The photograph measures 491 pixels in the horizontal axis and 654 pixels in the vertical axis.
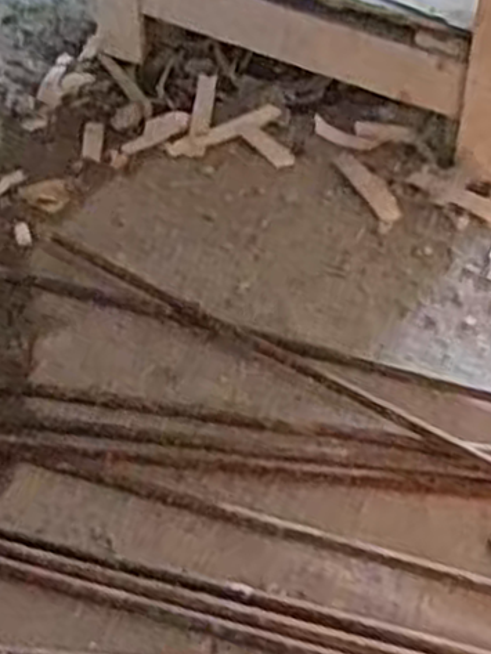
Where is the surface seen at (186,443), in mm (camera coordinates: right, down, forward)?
(-42, 82, 778)

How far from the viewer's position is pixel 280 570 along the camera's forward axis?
713 millimetres

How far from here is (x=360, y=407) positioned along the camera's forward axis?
2.575 feet

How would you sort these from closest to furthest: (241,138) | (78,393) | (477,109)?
(78,393) → (477,109) → (241,138)

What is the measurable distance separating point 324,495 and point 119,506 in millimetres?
139

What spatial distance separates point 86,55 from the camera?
111.8 centimetres

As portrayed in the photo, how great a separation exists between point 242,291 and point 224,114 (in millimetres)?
236

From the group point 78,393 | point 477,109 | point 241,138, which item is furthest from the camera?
point 241,138

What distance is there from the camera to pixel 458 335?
843 millimetres

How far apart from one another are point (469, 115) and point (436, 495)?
35.4 centimetres

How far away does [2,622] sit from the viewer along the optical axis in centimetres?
68.2

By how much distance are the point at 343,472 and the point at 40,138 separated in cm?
48.0

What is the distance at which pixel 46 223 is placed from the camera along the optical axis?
951mm

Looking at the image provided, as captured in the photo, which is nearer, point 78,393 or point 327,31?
point 78,393

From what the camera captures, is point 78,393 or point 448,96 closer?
point 78,393

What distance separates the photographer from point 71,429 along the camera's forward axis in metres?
0.79

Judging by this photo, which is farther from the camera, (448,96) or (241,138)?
(241,138)

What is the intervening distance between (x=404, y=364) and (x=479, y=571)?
176 millimetres

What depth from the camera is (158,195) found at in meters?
0.98

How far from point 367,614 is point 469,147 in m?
0.43

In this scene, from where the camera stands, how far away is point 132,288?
2.916ft

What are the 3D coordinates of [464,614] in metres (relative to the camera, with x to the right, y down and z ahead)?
(0.135, 0.177, 0.687)

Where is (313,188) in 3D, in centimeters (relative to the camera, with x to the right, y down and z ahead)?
(6.1, -12.4, 97.0)
